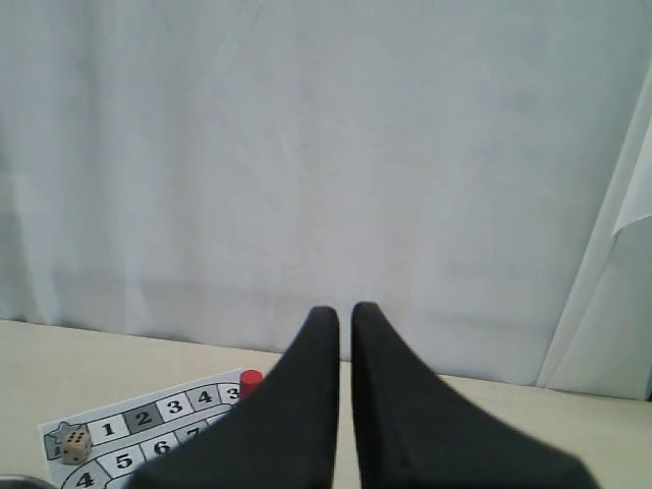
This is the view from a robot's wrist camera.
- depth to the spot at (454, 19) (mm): 727
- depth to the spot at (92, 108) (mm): 808
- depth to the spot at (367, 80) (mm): 761
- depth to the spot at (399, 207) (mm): 815
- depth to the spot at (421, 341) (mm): 887
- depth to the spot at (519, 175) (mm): 784
